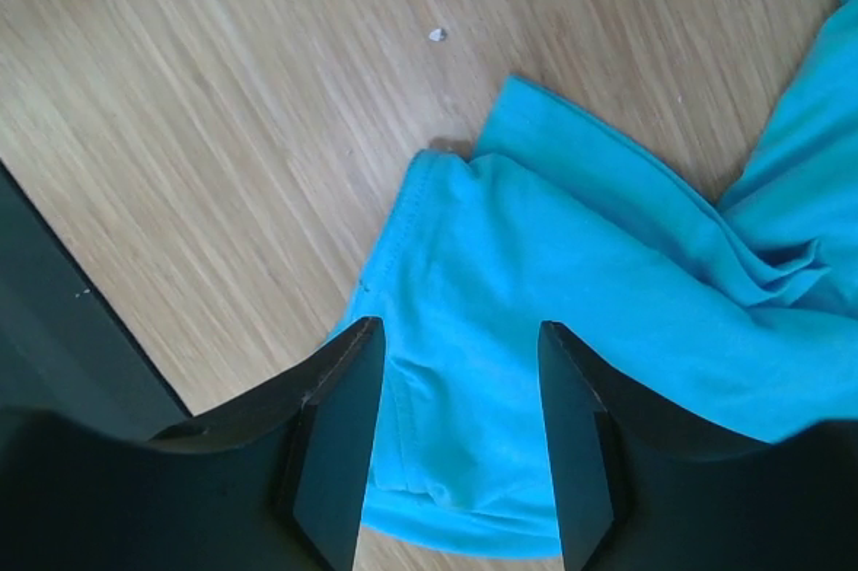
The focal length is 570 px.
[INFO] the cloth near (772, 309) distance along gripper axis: 4.3 centimetres
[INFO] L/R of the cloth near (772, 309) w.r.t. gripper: right
